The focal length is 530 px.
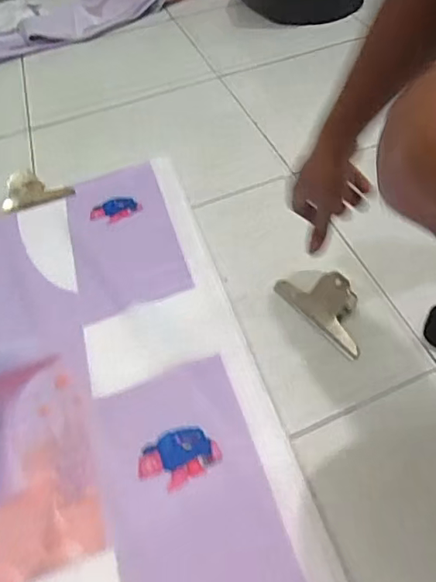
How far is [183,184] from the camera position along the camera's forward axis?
0.85m

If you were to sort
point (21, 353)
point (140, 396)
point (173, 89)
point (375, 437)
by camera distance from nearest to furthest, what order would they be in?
point (375, 437) → point (140, 396) → point (21, 353) → point (173, 89)

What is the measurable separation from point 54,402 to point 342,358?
0.32 m

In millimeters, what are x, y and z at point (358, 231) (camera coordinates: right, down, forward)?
(182, -77, 672)

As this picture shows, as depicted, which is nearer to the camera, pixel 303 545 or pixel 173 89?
pixel 303 545

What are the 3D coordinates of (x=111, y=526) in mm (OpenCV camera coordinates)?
(-93, 209, 542)

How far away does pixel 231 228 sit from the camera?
2.568 ft

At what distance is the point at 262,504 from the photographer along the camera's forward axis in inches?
20.87

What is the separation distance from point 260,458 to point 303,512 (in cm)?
6.8

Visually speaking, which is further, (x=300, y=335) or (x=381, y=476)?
(x=300, y=335)

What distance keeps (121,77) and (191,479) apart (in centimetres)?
84.7

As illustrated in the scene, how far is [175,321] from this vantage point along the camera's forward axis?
2.230 ft

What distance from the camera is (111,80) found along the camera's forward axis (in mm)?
1100

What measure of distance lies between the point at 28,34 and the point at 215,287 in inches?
39.75

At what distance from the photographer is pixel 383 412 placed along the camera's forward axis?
22.19 inches

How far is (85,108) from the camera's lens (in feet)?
3.59

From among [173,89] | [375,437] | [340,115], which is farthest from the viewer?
[173,89]

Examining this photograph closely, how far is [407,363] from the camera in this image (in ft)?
1.96

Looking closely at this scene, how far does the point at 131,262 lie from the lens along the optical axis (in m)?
0.79

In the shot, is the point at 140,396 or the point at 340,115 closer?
the point at 340,115

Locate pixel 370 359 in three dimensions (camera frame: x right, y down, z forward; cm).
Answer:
(17.4, 7.6, 60.9)

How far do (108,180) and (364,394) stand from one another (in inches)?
21.06

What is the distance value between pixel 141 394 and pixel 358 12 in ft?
3.65
